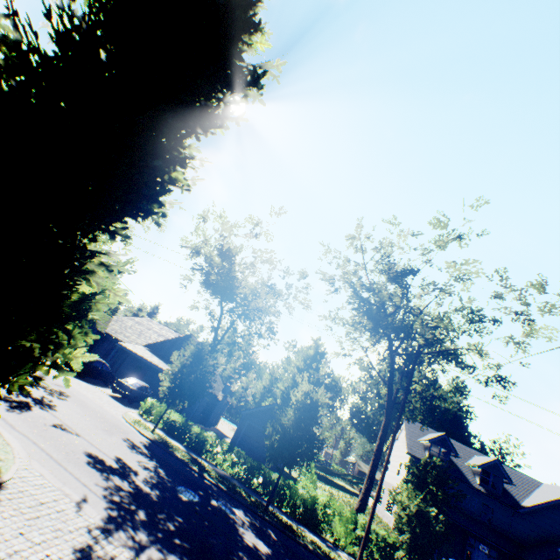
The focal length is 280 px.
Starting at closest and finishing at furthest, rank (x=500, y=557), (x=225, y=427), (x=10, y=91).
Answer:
1. (x=10, y=91)
2. (x=500, y=557)
3. (x=225, y=427)

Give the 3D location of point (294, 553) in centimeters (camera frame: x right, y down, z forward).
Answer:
(62, 1167, 1195)

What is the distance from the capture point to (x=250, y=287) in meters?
21.7

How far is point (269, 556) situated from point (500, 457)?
229ft

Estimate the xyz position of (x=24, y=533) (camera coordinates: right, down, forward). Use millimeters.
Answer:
(-5070, 5018, 5547)

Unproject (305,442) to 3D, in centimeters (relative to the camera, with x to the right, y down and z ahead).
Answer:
(152, 953, 1644)

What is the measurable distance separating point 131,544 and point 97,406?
474 inches

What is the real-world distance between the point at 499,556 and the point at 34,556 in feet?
124

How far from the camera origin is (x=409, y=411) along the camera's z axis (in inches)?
2682

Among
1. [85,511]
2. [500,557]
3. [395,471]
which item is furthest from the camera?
[395,471]

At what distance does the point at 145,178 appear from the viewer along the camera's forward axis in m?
5.78

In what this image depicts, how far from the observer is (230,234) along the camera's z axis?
2272cm

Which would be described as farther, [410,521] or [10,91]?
[410,521]

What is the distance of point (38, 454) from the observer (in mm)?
8492

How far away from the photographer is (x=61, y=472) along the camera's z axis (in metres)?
8.25

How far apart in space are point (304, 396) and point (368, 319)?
8662 mm

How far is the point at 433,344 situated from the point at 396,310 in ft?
13.8

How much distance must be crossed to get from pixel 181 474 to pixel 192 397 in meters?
4.71

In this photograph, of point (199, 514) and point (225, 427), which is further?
point (225, 427)

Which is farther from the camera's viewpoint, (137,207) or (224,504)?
(224,504)

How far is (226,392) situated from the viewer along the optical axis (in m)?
34.3

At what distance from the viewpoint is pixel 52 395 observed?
1422cm

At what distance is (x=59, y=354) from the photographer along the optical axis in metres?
5.93
